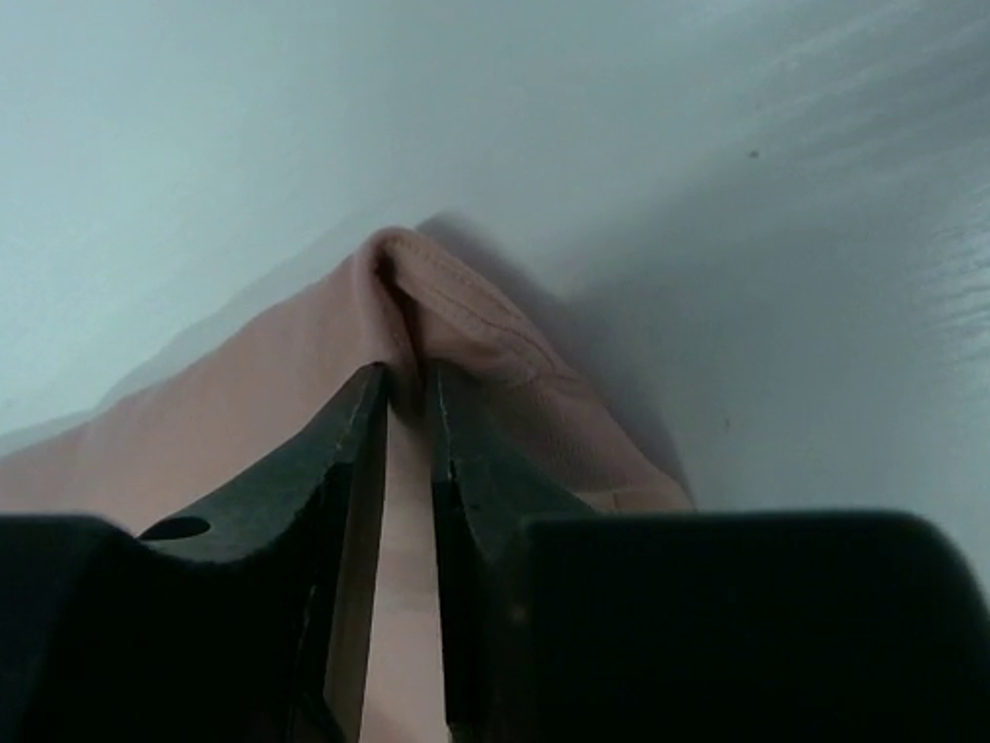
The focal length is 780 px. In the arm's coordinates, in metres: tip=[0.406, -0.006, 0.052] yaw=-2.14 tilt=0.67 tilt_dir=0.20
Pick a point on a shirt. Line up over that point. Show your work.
Shirt: at (460, 317)
Where the gripper would land: (437, 352)
Offset right in the image ≈ 0.005 m
Offset up in the image ≈ 0.009 m
Image right, in the arm's axes = (cos(yaw), sin(yaw)) = (cos(-2.14), sin(-2.14)) = (-0.539, -0.842)
Image up, in the arm's axes = (-sin(yaw), cos(yaw)) = (0.842, -0.539)
Move = offset right * image right + offset up * image up = 0.005 * (-0.539, -0.842) + 0.009 * (0.842, -0.539) = (0.005, -0.009) m
Target = tip + move = (0.406, -0.006) + (0.005, -0.009) = (0.411, -0.015) m
Length of the move = sqrt(0.005^2 + (-0.009)^2) = 0.010 m
Lined up to begin with (within 0.02 m)? 0.010 < 0.02, so yes
